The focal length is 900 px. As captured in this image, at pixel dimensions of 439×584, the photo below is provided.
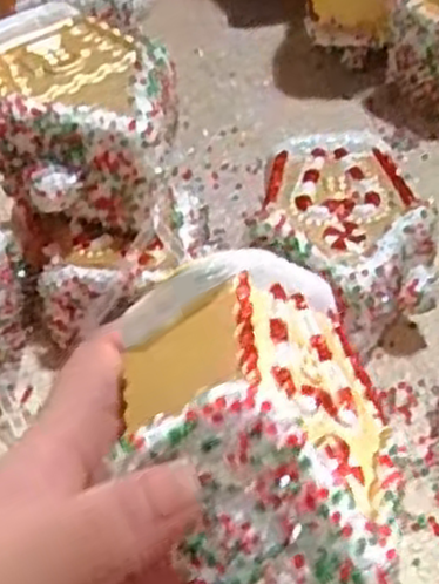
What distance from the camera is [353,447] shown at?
0.676 ft

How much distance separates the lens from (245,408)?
0.599 ft

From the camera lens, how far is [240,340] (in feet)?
0.64

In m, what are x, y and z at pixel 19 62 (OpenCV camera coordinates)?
(-0.069, -0.079, 0.317)

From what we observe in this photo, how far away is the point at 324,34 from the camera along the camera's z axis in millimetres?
438

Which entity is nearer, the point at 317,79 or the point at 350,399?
the point at 350,399

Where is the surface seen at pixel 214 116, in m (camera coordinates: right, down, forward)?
(-0.002, -0.084, 0.440)

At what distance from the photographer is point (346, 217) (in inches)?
12.67

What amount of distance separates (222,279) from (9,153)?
12.4cm

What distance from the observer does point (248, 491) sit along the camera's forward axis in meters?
0.19

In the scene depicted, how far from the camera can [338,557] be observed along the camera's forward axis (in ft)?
0.60

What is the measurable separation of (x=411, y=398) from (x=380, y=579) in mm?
143

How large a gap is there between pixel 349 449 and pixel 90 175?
143 millimetres

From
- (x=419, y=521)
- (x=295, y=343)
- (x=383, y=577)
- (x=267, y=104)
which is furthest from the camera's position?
(x=267, y=104)

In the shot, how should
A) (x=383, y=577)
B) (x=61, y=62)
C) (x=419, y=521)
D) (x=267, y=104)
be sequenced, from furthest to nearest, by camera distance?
1. (x=267, y=104)
2. (x=61, y=62)
3. (x=419, y=521)
4. (x=383, y=577)

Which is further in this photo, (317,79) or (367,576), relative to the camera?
(317,79)

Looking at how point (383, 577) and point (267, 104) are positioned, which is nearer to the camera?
point (383, 577)

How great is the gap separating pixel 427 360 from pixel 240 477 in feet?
0.53

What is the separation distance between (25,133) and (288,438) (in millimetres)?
160

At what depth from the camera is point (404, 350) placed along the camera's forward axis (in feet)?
1.11

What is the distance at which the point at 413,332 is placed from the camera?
34.3 cm

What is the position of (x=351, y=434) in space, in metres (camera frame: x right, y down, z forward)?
(0.031, 0.033, 0.209)

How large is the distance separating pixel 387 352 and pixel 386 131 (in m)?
0.13
